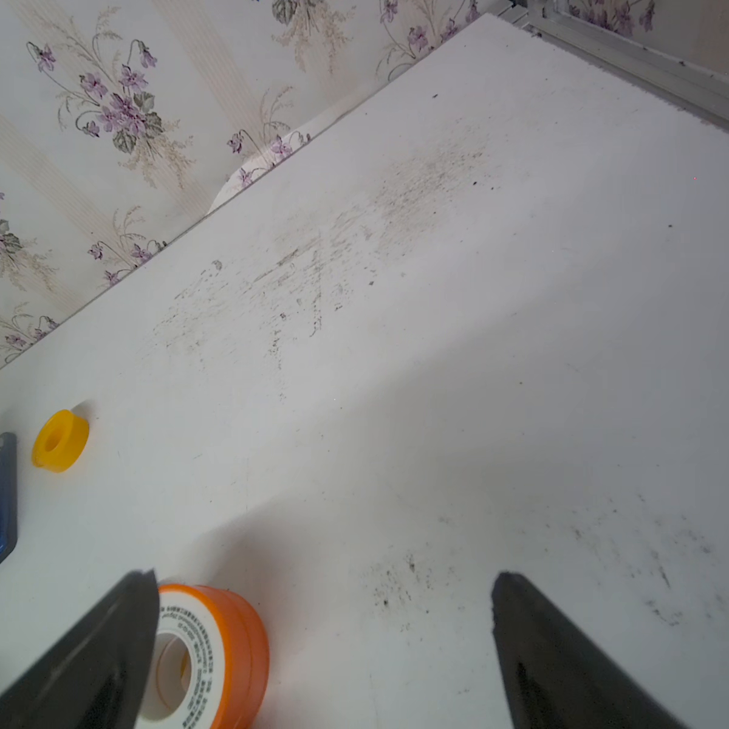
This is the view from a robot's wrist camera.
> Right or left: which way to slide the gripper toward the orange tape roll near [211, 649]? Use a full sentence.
From the hand's current position, the orange tape roll near [211, 649] is to the left.
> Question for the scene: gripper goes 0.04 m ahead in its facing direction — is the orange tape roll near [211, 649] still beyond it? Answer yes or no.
Yes
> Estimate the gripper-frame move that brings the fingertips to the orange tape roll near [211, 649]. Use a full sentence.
Move 0.049 m to the left, 0.109 m down and 0.052 m forward.
